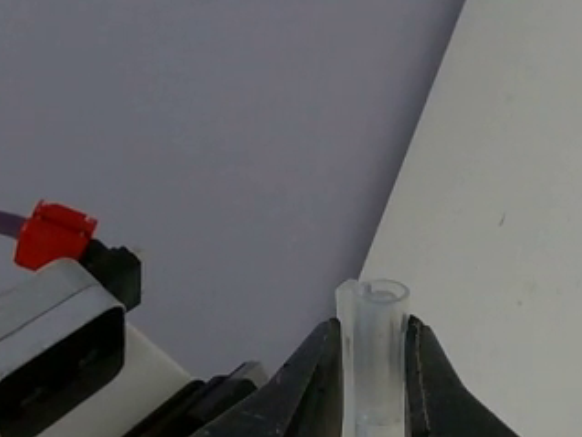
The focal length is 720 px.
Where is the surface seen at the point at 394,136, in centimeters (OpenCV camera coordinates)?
(11.9, -9.4, 82.2)

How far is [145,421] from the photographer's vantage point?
0.776ft

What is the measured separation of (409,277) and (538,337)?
0.220 meters

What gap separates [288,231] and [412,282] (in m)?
0.168

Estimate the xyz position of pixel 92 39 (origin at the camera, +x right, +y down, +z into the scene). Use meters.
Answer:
(-0.185, -0.170, 0.725)

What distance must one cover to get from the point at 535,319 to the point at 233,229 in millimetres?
374

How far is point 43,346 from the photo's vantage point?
0.196 metres

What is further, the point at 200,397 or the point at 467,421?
the point at 200,397

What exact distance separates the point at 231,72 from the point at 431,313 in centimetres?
32.1

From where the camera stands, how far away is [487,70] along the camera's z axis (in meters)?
0.695

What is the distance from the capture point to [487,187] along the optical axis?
2.106 ft

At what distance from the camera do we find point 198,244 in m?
0.799

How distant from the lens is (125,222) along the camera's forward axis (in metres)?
0.775

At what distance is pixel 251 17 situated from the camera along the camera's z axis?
2.475 feet

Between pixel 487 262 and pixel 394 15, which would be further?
pixel 394 15

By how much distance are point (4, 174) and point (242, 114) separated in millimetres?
235

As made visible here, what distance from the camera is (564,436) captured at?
47.0 centimetres

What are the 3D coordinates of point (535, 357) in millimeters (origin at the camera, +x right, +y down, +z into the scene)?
(184, 105, 520)

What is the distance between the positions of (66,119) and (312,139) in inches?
9.69

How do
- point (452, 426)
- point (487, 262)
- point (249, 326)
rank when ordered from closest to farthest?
point (452, 426)
point (487, 262)
point (249, 326)

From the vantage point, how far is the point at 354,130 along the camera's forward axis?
0.809 meters

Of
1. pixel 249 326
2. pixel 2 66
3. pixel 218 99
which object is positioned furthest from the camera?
pixel 249 326

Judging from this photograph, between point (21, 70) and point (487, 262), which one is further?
point (21, 70)
